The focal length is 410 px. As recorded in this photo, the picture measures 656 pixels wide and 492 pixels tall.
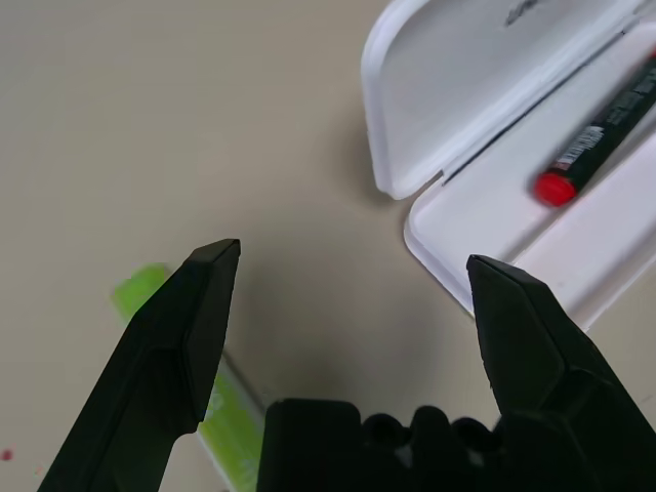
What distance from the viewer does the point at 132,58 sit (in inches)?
9.19

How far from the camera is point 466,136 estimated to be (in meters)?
0.18

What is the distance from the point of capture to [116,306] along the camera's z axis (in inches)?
7.47

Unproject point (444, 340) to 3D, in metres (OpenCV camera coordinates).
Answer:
(0.050, 0.040, 0.172)

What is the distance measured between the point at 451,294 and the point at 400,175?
5.7 cm

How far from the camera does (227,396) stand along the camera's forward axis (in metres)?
0.17

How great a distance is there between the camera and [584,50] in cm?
19.7

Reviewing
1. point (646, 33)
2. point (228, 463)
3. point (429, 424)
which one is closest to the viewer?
point (429, 424)

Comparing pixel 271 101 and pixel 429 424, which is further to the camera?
pixel 271 101

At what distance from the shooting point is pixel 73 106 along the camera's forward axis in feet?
0.75

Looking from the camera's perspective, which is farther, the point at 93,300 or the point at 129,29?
the point at 129,29

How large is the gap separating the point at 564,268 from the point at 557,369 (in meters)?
0.12

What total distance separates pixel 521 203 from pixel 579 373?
12.7cm

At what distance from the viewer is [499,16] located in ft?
0.48

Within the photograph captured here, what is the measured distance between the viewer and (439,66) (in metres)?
0.14

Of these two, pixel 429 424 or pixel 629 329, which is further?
pixel 629 329

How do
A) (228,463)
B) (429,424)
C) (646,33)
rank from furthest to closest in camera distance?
(646,33), (228,463), (429,424)

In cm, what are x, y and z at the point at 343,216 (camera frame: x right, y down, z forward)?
(0.8, -1.4, 19.3)

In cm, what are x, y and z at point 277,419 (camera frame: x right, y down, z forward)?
(-0.8, 2.6, 6.1)

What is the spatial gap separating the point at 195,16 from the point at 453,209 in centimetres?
18.9

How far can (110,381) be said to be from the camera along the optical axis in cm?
7.0

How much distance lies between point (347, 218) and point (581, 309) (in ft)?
0.35

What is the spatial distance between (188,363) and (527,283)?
7.7 cm
